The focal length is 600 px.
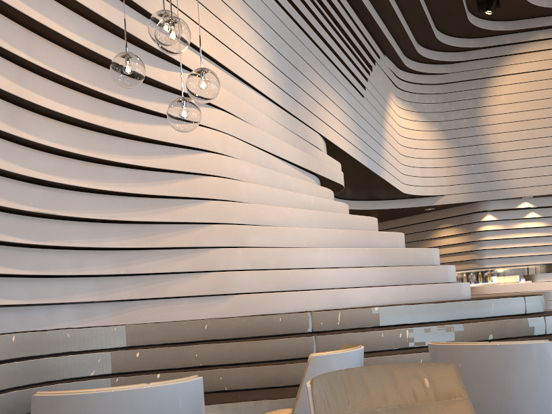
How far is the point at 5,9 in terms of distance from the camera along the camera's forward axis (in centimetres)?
309

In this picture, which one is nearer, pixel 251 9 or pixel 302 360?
pixel 302 360

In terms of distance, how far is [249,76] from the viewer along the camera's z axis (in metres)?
5.32

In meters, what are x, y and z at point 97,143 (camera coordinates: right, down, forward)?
(-1.14, -0.40, 3.86)

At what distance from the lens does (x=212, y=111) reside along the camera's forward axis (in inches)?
184

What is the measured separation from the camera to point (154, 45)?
4.05 m

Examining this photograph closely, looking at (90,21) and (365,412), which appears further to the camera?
(90,21)

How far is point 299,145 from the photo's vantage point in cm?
631

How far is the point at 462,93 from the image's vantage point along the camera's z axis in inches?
476

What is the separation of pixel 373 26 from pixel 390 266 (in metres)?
5.40

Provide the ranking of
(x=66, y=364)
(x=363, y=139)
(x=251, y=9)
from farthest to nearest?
1. (x=363, y=139)
2. (x=251, y=9)
3. (x=66, y=364)

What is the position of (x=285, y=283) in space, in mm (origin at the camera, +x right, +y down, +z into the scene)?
(74, 613, 4769)

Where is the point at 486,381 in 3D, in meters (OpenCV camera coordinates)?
(0.90, 0.75, 2.52)

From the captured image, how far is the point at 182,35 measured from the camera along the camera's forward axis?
2841 millimetres

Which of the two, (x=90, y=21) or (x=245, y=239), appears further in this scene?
(x=245, y=239)

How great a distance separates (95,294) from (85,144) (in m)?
1.05

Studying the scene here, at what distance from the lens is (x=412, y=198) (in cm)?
1192

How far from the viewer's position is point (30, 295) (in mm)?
3739

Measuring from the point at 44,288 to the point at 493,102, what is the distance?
10199 millimetres

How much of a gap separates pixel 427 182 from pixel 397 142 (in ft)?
3.63

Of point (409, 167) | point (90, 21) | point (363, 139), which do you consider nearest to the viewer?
point (90, 21)

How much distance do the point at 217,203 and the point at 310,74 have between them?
9.36 ft

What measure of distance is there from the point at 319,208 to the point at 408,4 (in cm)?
562
